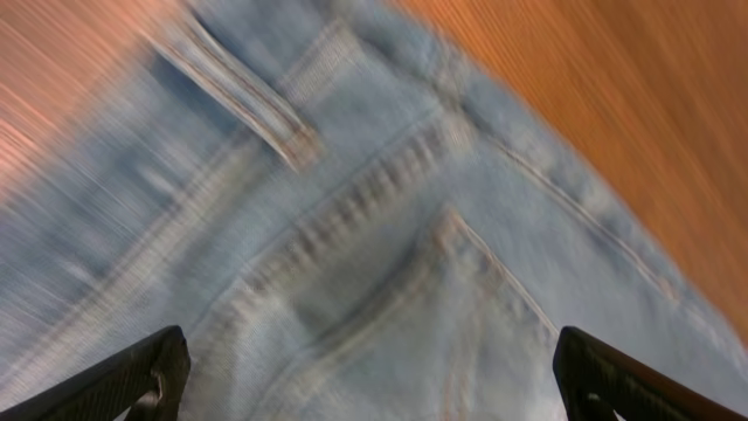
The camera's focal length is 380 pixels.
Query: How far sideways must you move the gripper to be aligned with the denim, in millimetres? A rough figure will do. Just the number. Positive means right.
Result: -25
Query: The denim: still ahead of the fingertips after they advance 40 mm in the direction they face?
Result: yep
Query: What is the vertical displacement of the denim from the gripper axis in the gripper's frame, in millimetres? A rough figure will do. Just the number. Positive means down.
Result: -8
